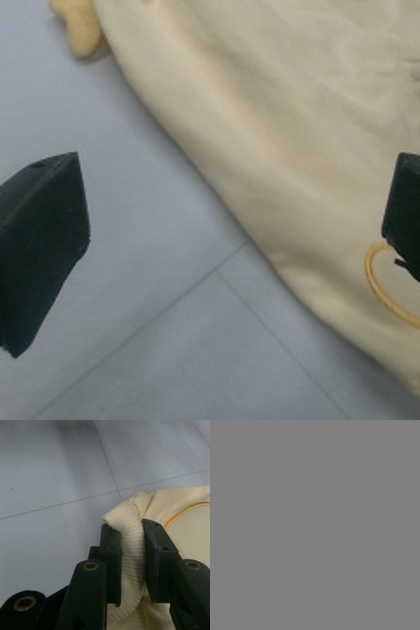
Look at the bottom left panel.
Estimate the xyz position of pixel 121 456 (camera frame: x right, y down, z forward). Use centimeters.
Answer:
(1.4, -5.9, 16.3)

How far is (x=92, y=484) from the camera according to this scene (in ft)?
0.50

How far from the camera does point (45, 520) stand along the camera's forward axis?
140 mm

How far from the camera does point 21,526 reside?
0.14 metres

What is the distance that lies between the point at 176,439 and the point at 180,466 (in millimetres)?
31

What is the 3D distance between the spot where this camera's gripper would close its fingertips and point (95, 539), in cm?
2.9

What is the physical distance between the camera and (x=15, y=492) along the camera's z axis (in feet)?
0.49

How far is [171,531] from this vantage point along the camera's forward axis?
0.11 meters

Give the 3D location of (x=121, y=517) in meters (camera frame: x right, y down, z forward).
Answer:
(0.008, -0.004, 0.097)

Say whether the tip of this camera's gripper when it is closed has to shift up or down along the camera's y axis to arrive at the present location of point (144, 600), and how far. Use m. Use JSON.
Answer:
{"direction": "down", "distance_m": 0.029}

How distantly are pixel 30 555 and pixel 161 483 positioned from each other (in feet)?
0.37

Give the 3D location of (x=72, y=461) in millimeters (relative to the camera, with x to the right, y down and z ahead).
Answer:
(-28, -54, 162)

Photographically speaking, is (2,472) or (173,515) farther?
(2,472)

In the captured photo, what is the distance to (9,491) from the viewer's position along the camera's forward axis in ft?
0.50

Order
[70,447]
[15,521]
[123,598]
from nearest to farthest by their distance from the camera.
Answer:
1. [123,598]
2. [15,521]
3. [70,447]

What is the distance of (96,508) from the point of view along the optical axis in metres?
0.14

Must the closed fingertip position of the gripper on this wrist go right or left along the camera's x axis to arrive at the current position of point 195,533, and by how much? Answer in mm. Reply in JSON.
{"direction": "right", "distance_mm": 43}

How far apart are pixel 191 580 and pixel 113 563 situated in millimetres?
29

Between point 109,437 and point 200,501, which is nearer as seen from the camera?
point 200,501

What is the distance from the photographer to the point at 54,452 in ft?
0.55

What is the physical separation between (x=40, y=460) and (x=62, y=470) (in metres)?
0.02

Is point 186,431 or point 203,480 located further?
point 186,431

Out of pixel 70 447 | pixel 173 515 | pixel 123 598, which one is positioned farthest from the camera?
pixel 70 447

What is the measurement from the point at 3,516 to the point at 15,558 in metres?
0.04

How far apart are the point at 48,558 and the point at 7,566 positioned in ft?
0.09

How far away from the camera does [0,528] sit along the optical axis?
139mm

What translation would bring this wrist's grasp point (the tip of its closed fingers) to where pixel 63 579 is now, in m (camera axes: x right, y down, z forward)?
(-0.040, 0.029, 0.011)
